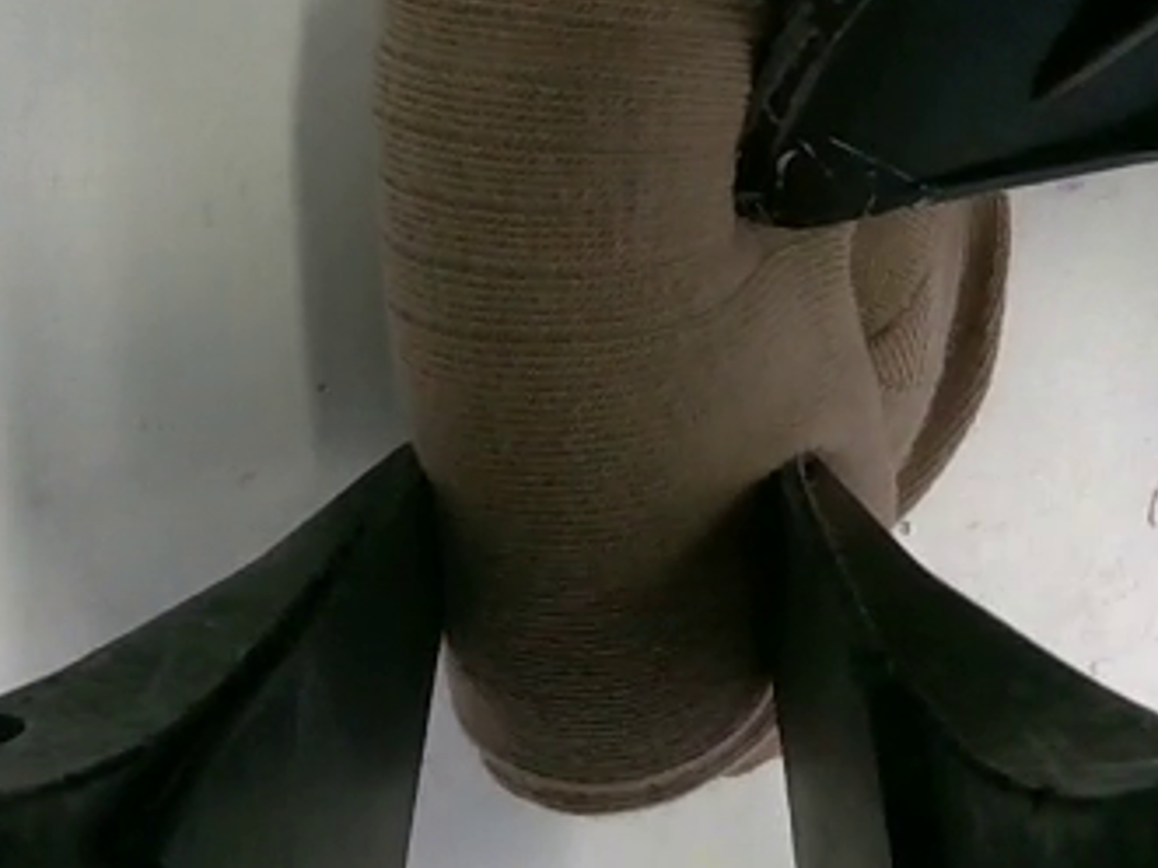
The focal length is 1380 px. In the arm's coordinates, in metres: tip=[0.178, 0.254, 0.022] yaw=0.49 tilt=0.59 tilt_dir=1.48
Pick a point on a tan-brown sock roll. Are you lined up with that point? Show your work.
Tan-brown sock roll: pixel (617, 348)
Spot straight below the gripper: (602, 475)
Error right in the picture ~ -0.003 m
Error up in the picture ~ 0.023 m
Picture right, in the arm's axes = (cos(yaw), sin(yaw)) = (cos(0.49), sin(0.49)) = (0.882, 0.471)
Picture up, in the arm's axes = (-sin(yaw), cos(yaw)) = (-0.471, 0.882)
Move = error right * picture right + error up * picture up = -0.003 * (0.882, 0.471) + 0.023 * (-0.471, 0.882) = (-0.013, 0.019) m
New position = tip + move = (0.178, 0.254) + (-0.013, 0.019) = (0.165, 0.273) m
Distance to move = sqrt((-0.013)**2 + 0.019**2) = 0.023 m
Lined up (within 0.02 m)? 0.023 >= 0.02, so no
